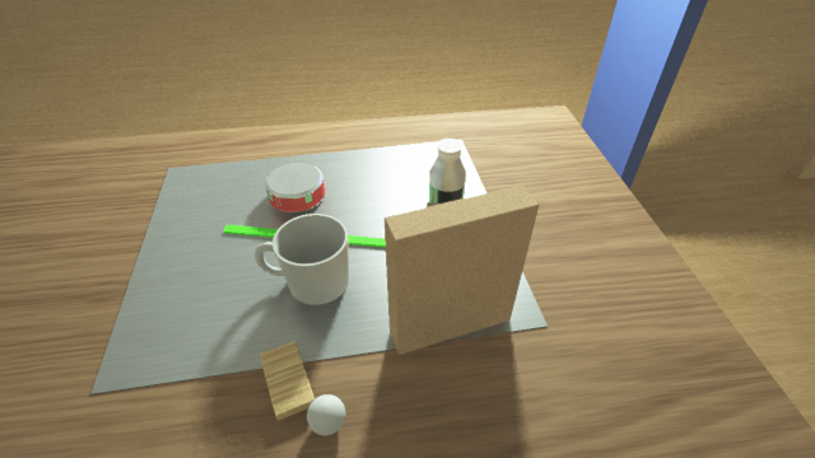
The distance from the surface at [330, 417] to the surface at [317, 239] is 23.2 cm.
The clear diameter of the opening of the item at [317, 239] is 8.0 cm.
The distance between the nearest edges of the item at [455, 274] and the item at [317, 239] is 7.6 cm.
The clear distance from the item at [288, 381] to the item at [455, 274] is 9.8 cm.
